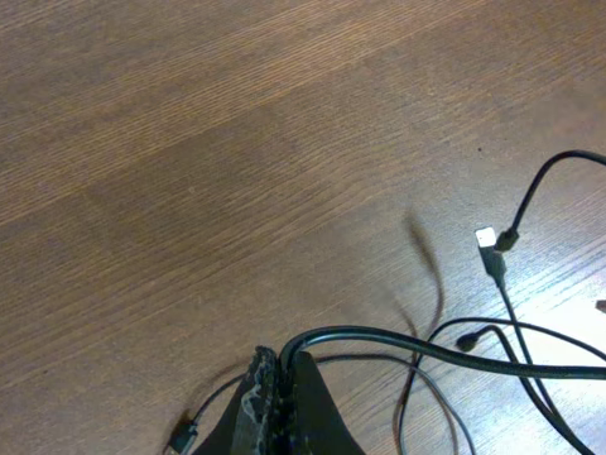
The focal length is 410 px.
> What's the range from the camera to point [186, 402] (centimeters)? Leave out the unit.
29.6
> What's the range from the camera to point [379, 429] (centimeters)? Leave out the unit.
33.1
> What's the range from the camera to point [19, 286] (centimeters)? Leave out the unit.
27.3
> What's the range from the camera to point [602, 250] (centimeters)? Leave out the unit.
39.2
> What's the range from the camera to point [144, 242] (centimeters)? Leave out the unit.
29.4
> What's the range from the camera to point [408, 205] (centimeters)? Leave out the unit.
34.5
